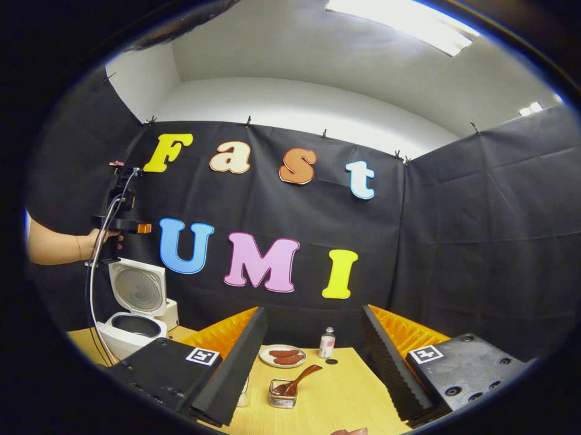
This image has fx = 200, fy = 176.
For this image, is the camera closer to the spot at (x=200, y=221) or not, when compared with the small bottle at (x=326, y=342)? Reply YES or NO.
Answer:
NO
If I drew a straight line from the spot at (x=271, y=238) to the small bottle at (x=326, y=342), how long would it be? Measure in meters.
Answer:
0.619 m
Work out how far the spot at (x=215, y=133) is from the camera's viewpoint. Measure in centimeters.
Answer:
113.4 cm
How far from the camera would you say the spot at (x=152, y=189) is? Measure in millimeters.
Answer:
928 mm
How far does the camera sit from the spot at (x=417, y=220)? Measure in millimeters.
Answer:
986 mm
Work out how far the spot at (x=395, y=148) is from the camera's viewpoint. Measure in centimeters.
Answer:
153.1 cm
